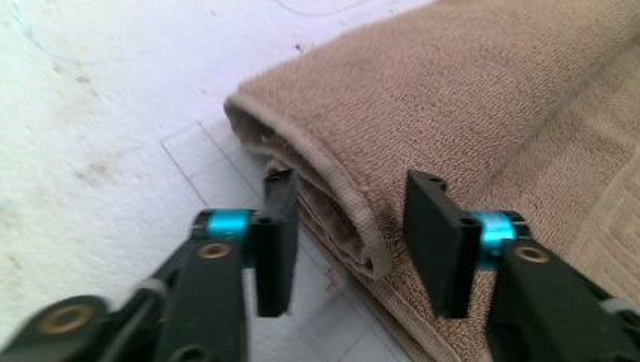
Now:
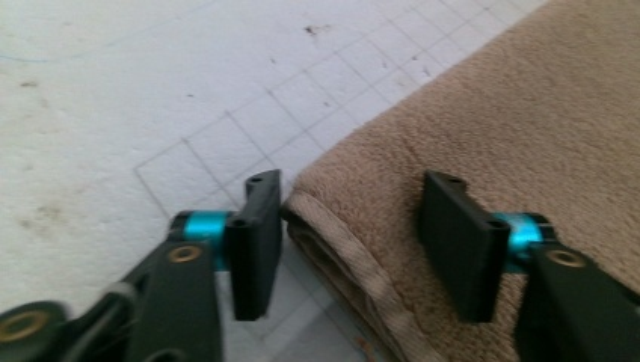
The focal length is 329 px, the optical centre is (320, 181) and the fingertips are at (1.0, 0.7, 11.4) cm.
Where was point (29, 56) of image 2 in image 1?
[83, 60]
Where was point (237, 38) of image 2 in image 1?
[241, 51]
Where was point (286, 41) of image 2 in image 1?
[279, 55]
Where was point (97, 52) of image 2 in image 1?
[133, 58]
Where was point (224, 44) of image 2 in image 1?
[231, 55]
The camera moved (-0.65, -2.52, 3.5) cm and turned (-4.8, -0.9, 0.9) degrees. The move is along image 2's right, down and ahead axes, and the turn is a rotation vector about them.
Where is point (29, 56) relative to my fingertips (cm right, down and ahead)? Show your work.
Same point in image 1: (83, 60)
Lens distortion: small
Corrected for the turn = (83, 60) rotated by (4.8, 0.9, -0.9) degrees = (81, 33)
Parallax in x = 81 - 29 = 52 px
Pixels from centre = 81 - 320 = -239 px
Depth = (focal length × move right - pixels from centre × move ahead) / parallax = (329 × (-0.65) - (-239) × 3.5) / 52 = (-213.85 - (-836.5)) / 52 = 622.65 / 52 = 12.0 cm
Right of the camera = (x - centre x) × depth / focal length = (29 - 320) × 12.0 / 329 = -10.6 cm
Down from the camera = (y - centre y) × depth / focal length = (56 - 181) × 12.0 / 329 = -4.6 cm
From the fingertips = (right, down, depth) - fingertips = (-10.6, -4.6, 12.0) - (1.0, 0.7, 11.4) = (-11.6, -5.3, 0.6) cm
Would the fingertips close on that exact spot? no
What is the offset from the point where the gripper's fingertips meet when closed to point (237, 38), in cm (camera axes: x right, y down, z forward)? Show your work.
Same point in image 1: (241, 51)
Lens distortion: small
Corrected for the turn = (241, 51) rotated by (4.8, 0.9, -0.9) degrees = (241, 20)
Parallax in y = 20 - 38 = -18 px
Pixels from centre = 20 - 181 = -161 px
Depth = (focal length × move down - pixels from centre × move ahead) / parallax = (329 × (-2.52) - (-161) × 3.5) / (-18) = (-829.08 - (-563.5)) / (-18) = -265.58 / (-18) = 14.8 cm
Right of the camera = (x - centre x) × depth / focal length = (237 - 320) × 14.8 / 329 = -3.7 cm
Down from the camera = (y - centre y) × depth / focal length = (38 - 181) × 14.8 / 329 = -6.4 cm
From the fingertips = (right, down, depth) - fingertips = (-3.7, -6.4, 14.8) - (1.0, 0.7, 11.4) = (-4.7, -7.1, 3.4) cm
Would the fingertips close on that exact spot? no
